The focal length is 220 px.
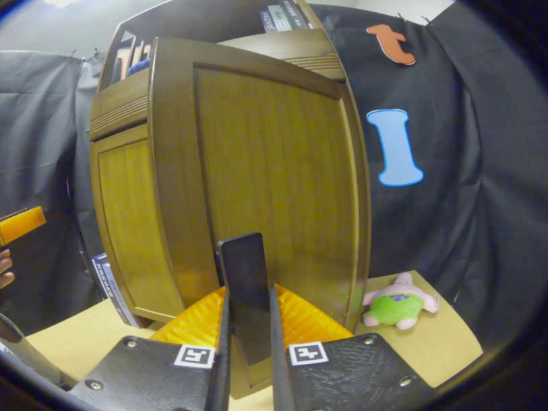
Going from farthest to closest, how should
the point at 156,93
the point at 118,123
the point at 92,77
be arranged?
the point at 92,77 > the point at 118,123 > the point at 156,93

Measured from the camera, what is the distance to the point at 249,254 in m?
0.13

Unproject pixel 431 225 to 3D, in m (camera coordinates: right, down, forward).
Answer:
(0.604, 0.090, 0.659)

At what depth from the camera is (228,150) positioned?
0.530 feet

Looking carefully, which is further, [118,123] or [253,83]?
[118,123]

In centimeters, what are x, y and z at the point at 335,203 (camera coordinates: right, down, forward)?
(8.0, -0.3, 27.2)

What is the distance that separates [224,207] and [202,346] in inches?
4.58

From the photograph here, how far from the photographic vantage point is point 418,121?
23.77 inches

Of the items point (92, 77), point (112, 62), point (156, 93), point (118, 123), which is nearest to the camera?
point (156, 93)

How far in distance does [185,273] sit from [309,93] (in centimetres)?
25.5

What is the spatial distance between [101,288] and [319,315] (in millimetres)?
946

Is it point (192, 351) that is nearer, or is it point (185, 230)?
point (192, 351)

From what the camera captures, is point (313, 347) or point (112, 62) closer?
point (313, 347)

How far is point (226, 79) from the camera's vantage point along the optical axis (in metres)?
0.15

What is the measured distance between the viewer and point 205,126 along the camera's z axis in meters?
0.15

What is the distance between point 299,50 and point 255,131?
0.25m

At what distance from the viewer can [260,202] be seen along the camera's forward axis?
184mm

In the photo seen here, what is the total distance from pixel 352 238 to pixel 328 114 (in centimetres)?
20.6

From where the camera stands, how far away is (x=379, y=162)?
2.189ft

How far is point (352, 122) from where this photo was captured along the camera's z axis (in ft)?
0.95

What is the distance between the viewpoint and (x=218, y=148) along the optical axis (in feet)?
0.51

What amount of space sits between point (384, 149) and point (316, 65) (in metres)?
0.49

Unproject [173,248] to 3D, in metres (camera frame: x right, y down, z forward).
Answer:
(-0.067, 0.033, 0.132)
